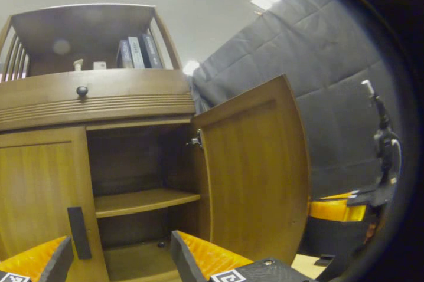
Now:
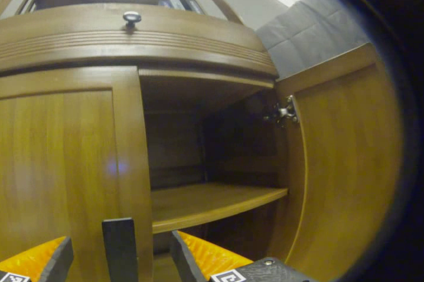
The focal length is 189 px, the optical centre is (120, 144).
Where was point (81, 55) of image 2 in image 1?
[53, 120]
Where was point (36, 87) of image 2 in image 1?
[32, 141]
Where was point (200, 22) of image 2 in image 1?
[136, 79]
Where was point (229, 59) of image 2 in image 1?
[152, 109]
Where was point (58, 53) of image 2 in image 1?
[41, 119]
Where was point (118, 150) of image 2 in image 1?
[76, 174]
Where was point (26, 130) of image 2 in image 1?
[29, 165]
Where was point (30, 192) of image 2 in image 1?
[33, 196]
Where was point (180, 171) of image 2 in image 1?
[139, 180]
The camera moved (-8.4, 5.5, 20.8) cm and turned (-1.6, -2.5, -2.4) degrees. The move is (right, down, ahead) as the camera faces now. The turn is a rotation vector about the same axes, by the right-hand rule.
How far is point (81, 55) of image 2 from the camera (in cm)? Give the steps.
Same point in image 1: (53, 120)
Lens distortion: too large to triangulate
Estimated depth ≈ 22.6 cm
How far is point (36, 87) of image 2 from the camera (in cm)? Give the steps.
Same point in image 1: (32, 141)
Lens distortion: too large to triangulate
Estimated depth ≈ 21.6 cm
